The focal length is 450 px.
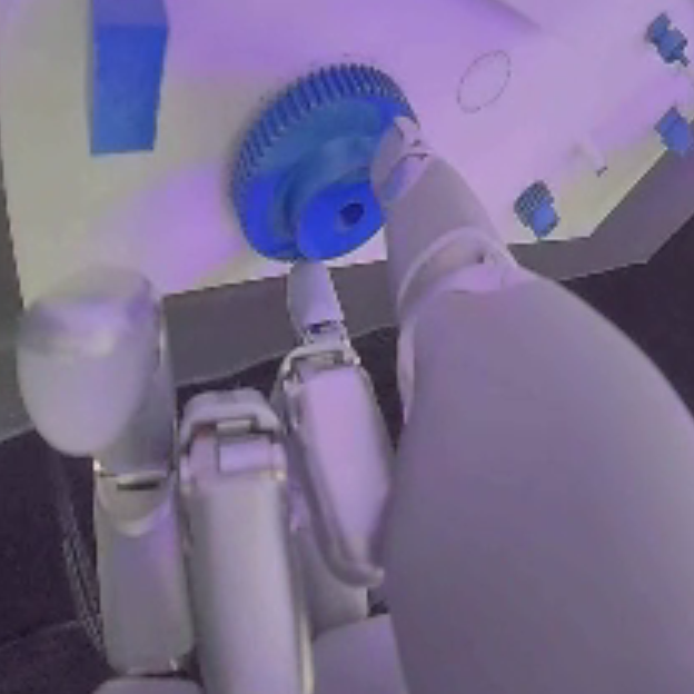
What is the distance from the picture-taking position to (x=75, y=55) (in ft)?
0.256

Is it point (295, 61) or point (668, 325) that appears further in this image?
point (668, 325)

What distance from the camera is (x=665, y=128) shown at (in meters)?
0.230

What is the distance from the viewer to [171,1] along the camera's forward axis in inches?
3.17

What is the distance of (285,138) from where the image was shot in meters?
0.112

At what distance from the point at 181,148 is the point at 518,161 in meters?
0.155

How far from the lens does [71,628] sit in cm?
52.5

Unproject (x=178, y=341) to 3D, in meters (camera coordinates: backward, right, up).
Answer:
(-0.182, -0.070, 0.002)

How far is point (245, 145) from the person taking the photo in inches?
4.64

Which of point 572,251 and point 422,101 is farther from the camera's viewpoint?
point 572,251

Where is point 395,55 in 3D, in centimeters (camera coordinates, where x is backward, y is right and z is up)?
(-11.9, 1.2, 6.7)

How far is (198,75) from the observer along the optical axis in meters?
0.097

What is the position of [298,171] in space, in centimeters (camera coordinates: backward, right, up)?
(-12.0, -1.4, 3.8)

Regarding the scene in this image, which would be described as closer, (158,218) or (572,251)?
(158,218)

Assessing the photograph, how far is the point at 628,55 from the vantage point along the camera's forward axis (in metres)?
0.162

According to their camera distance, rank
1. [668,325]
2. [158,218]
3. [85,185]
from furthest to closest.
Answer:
[668,325] → [158,218] → [85,185]

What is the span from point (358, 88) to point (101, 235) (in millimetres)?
78

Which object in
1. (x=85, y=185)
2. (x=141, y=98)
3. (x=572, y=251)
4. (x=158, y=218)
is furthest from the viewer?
(x=572, y=251)

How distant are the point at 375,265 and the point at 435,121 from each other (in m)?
0.078

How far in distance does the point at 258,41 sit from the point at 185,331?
106 mm

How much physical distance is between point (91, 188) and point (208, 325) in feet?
0.277

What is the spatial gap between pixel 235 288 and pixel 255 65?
83 mm

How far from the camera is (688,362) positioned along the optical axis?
802mm
